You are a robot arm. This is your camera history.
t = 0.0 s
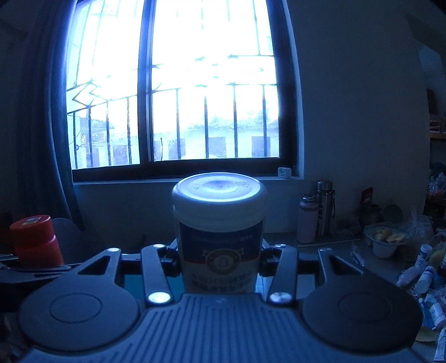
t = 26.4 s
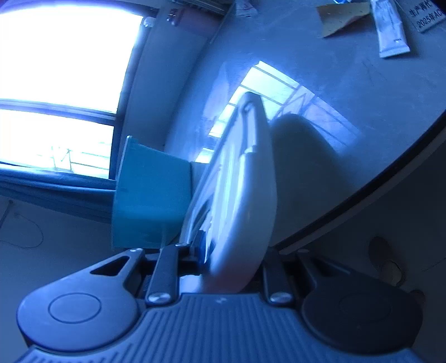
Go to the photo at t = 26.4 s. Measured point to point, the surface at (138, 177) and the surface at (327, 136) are 14 inches apart.
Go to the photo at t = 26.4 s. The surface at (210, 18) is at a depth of 20 inches.
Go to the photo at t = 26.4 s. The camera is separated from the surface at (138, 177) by 16 inches.
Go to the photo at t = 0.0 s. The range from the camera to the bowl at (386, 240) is 21 inches.
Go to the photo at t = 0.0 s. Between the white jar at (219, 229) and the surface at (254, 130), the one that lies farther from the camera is the surface at (254, 130).
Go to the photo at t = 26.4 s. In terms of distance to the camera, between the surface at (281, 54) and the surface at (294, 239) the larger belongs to the surface at (281, 54).
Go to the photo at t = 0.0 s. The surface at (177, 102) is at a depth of 40 inches.
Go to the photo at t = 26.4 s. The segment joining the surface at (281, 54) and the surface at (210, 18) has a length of 19 inches.
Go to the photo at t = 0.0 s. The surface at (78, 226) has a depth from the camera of 38 inches.
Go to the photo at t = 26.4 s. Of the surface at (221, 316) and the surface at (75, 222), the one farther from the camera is the surface at (75, 222).
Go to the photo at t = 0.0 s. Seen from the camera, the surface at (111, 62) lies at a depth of 37 inches.
